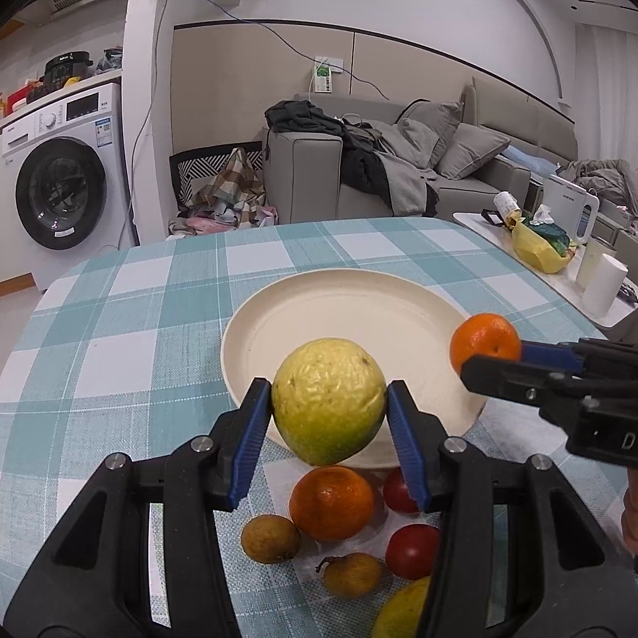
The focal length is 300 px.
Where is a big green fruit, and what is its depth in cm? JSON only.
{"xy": [330, 386], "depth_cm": 10.2}
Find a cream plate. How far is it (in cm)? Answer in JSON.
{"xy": [398, 320], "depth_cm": 26.9}
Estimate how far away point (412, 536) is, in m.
0.11
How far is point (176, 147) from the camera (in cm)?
135.4
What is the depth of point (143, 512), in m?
0.06
